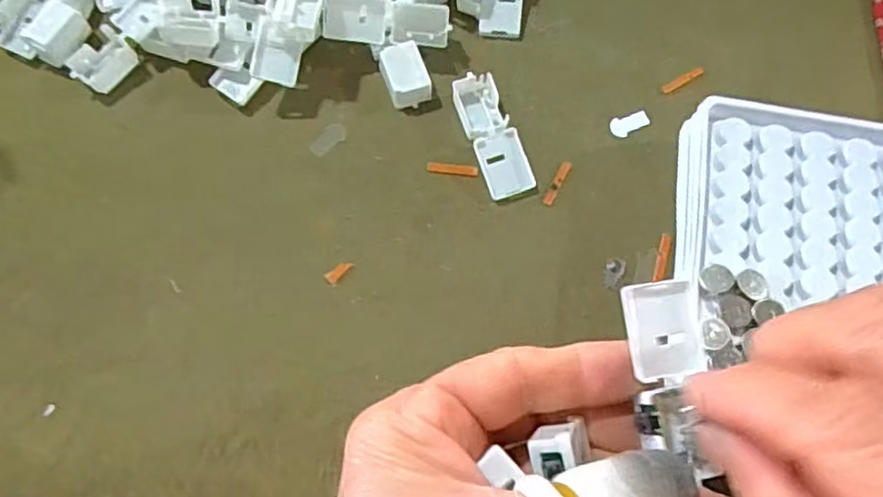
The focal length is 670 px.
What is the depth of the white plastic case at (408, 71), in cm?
29.6
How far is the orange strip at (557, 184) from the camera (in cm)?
28.2
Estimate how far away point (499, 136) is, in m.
0.282
